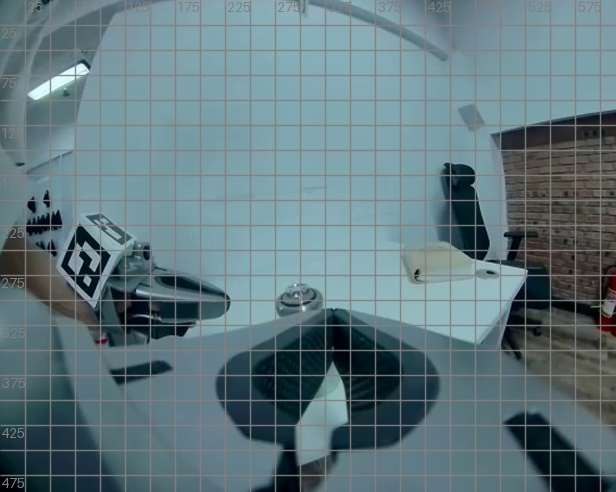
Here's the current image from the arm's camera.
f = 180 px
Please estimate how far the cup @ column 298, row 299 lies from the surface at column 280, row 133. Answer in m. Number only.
0.677

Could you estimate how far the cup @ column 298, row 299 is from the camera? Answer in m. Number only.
0.201

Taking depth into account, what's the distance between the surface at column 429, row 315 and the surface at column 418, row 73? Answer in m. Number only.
1.460

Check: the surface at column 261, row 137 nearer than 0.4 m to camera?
No

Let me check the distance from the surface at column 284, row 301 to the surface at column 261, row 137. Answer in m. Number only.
0.657

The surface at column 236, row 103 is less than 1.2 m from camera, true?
Yes

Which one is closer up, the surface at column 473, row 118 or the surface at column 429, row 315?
surface at column 429, row 315

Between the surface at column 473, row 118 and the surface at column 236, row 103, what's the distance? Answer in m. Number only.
1.669

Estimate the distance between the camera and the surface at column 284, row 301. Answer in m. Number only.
0.204

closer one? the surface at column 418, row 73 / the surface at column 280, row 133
surface at column 280, row 133

